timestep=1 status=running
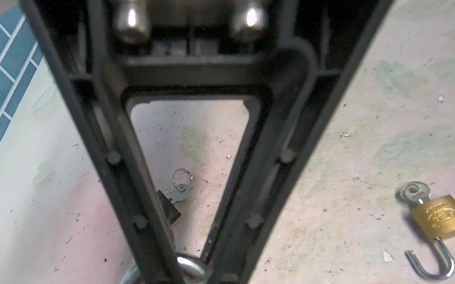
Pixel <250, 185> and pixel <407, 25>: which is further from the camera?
pixel <407, 25>

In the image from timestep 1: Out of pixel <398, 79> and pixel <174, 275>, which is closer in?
pixel <174, 275>

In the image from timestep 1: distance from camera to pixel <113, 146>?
6.1 cm

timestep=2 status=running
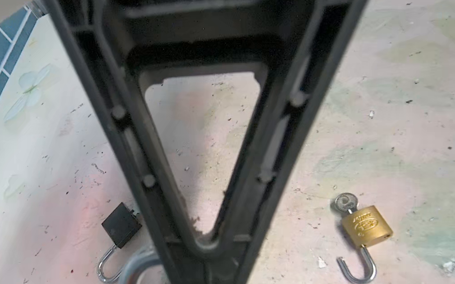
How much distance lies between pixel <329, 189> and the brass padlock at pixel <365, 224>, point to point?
3.6 cm

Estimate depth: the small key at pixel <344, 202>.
22.1 cm

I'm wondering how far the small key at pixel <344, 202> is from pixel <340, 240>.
2.5 cm

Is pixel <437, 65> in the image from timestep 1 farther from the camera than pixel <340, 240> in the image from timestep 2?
yep

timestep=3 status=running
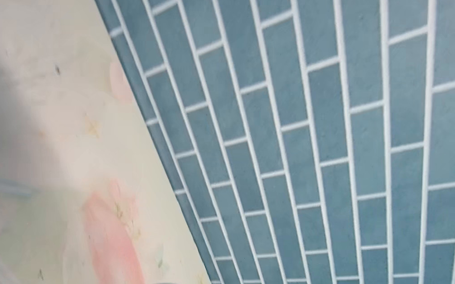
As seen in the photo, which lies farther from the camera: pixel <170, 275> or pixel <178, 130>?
pixel <178, 130>

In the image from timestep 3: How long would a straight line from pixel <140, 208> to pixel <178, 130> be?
14.8 cm

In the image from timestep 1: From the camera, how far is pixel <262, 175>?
6.9 cm

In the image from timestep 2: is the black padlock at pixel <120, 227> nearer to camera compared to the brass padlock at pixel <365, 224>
nope

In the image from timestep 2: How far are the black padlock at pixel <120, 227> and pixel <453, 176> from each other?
23.9 cm

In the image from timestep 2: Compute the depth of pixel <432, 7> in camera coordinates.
30.3 cm

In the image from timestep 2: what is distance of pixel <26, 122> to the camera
43.0 cm

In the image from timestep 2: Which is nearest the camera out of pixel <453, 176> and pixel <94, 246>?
pixel <453, 176>

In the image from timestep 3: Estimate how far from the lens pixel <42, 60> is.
27.7 cm

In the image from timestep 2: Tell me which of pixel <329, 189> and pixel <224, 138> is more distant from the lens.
pixel <224, 138>

